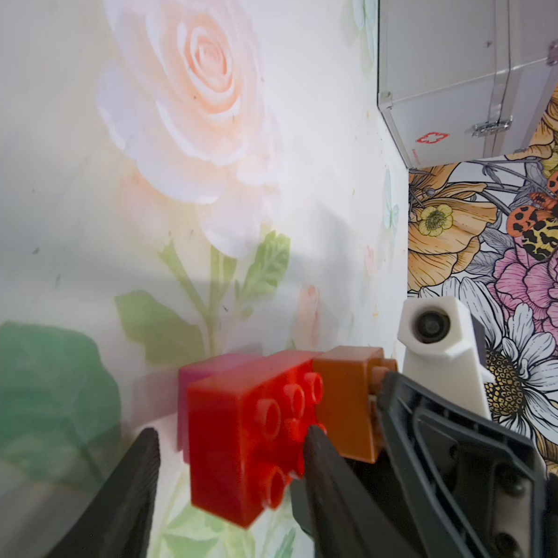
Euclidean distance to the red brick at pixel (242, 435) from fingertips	2 cm.
